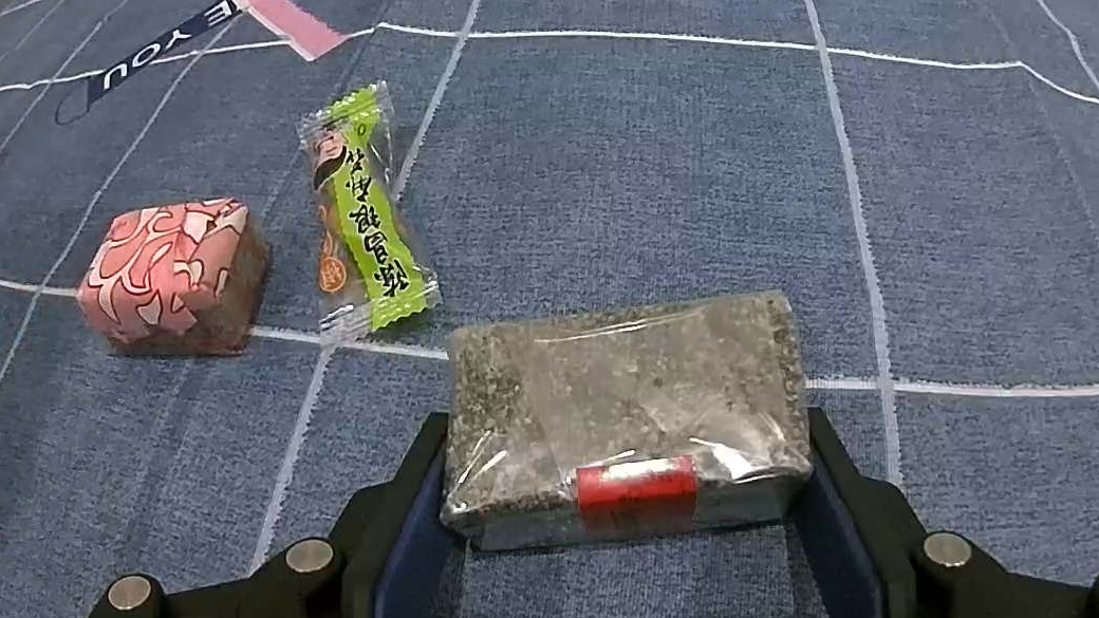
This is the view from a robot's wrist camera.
Between the grey speckled snack block at (655, 417) and the pink patterned snack, which would max() with key set to pixel x return, the grey speckled snack block at (655, 417) or the pink patterned snack?
Answer: the grey speckled snack block
From the viewpoint of someone facing the lens, which side is the pink patterned snack on when compared to the grey speckled snack block at (655, 417), right or left?
Answer: right
Would the test x > width / 2 evaluate to true for the pink strip?
Answer: no
For the grey speckled snack block at (655, 417) and the pink strip to be equally far from the camera by moving only the grey speckled snack block at (655, 417), should the grey speckled snack block at (655, 417) go toward the camera or away from the camera?
Answer: away from the camera
